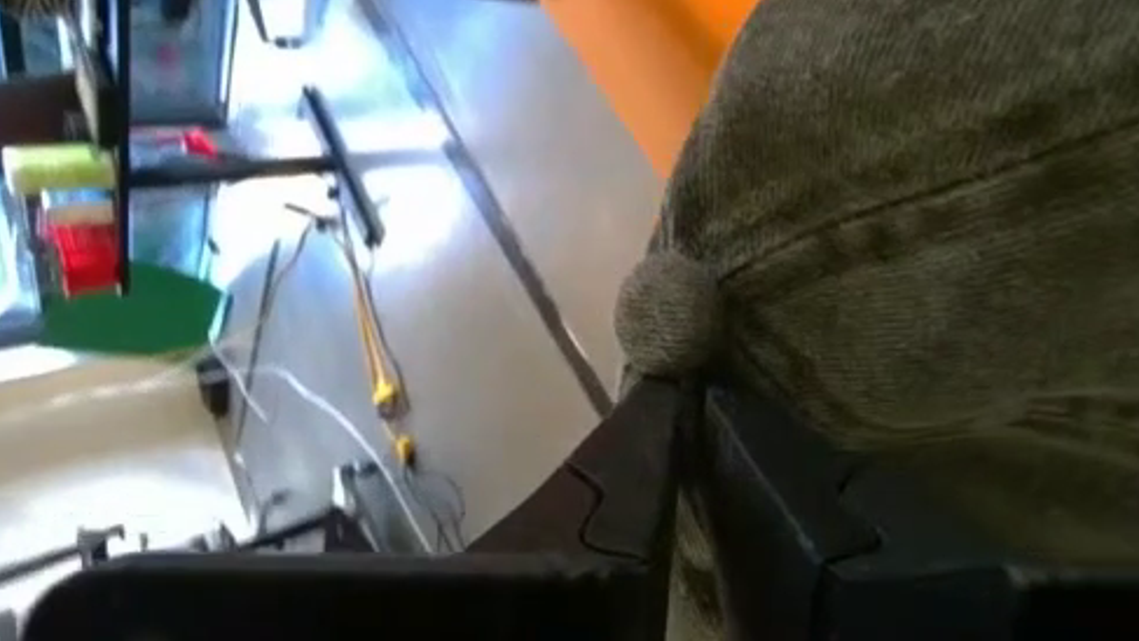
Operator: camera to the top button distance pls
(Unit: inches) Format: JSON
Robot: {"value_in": 3.9}
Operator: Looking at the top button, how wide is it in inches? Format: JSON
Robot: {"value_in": 0.5}
